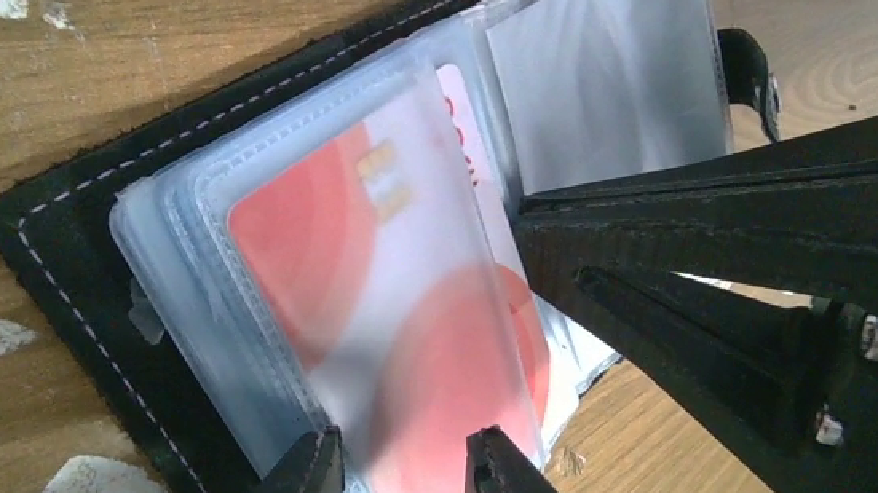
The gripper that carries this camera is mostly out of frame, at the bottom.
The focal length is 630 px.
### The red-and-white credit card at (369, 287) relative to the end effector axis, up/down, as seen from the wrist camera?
2.4 centimeters up

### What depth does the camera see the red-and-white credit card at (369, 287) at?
around 9.8 centimeters

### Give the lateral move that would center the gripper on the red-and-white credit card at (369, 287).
0.5 centimeters left

